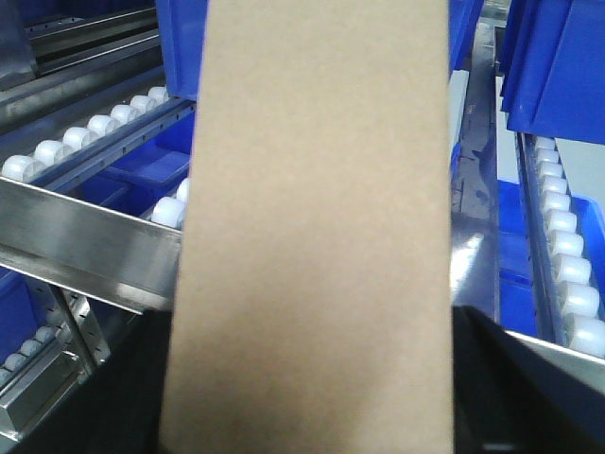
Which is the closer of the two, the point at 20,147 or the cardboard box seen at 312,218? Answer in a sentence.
The nearer one is the cardboard box seen at 312,218.

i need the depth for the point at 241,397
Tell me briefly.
Somewhere near 8.2cm.

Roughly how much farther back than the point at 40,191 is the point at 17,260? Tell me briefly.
Estimated 6.2cm.

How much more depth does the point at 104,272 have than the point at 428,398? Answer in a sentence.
The point at 104,272 sits 31.3cm further back.

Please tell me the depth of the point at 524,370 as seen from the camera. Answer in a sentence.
The depth is 7.9cm.

